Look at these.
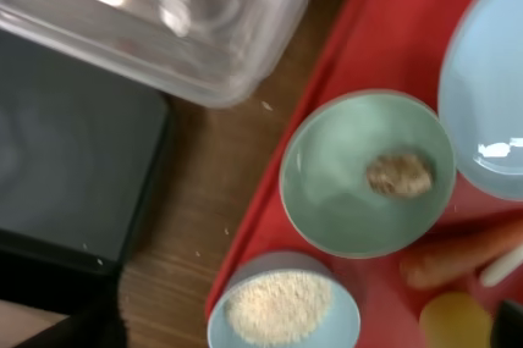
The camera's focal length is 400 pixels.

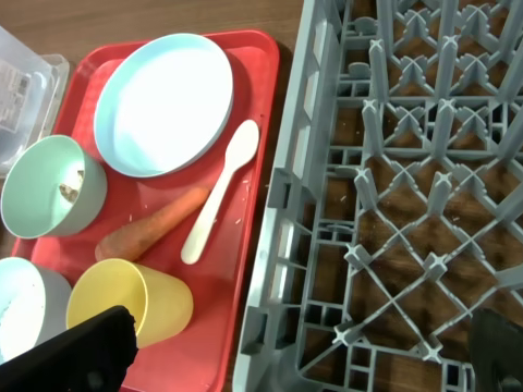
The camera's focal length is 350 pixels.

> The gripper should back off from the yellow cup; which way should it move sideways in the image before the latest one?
left
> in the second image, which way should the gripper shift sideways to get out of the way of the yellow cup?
right
